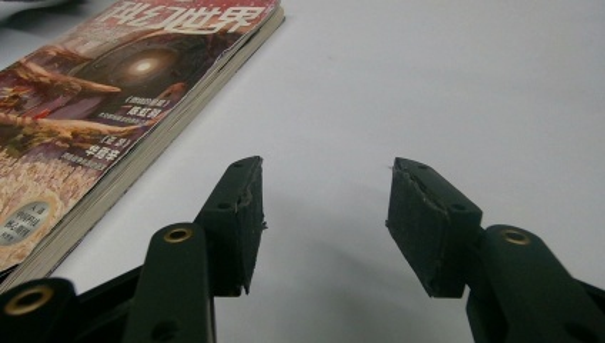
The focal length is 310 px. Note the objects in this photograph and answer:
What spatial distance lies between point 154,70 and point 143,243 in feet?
0.428

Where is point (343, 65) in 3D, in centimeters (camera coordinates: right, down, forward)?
(2.8, -7.2, 21.1)

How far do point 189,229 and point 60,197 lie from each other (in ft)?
0.384

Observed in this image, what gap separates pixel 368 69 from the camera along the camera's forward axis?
0.205 meters

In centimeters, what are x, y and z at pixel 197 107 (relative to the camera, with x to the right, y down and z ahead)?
(-6.4, -3.9, 19.0)

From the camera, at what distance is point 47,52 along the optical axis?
9.97 inches

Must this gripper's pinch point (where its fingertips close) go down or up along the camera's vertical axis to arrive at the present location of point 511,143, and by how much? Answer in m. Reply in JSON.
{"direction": "up", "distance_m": 0.020}

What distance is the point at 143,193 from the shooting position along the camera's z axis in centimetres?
15.7

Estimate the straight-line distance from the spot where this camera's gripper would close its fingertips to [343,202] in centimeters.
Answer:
3.2

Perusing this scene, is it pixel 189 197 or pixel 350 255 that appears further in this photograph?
pixel 189 197

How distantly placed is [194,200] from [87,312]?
0.090 m

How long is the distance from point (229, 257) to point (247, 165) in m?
0.033

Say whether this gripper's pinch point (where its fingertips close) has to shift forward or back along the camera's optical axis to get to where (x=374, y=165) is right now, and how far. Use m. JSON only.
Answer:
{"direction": "forward", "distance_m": 0.042}

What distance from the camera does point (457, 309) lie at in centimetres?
10.9

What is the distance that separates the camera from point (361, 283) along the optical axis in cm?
11.8

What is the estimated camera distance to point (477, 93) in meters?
0.180

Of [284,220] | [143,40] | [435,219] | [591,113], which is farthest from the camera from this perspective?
[143,40]

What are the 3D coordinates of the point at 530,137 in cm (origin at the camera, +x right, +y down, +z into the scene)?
(11.5, -1.7, 15.5)

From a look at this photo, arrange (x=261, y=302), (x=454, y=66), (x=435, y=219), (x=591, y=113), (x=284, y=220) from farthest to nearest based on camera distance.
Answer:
(x=454, y=66) > (x=591, y=113) > (x=284, y=220) > (x=261, y=302) > (x=435, y=219)

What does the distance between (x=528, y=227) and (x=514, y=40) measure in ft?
0.493

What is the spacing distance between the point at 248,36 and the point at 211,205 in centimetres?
17.9

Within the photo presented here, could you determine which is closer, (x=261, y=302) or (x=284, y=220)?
(x=261, y=302)

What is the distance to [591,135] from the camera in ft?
0.501

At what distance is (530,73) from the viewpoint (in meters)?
0.187

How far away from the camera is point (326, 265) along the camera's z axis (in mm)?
124

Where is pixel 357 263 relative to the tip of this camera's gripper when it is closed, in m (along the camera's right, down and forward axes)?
(0.013, 0.030, 0.011)

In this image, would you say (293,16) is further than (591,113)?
Yes
